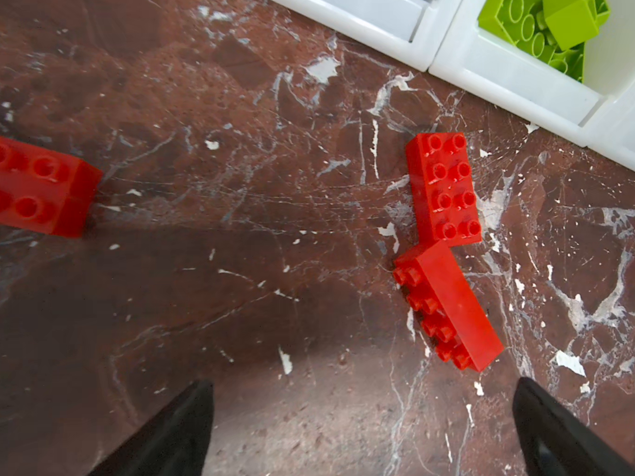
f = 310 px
end effector lateral offset to the lime green lego near (572, 0) (m; use signs: + is right): 0.114
the lime green lego near (572, 0) depth value (m): 0.165
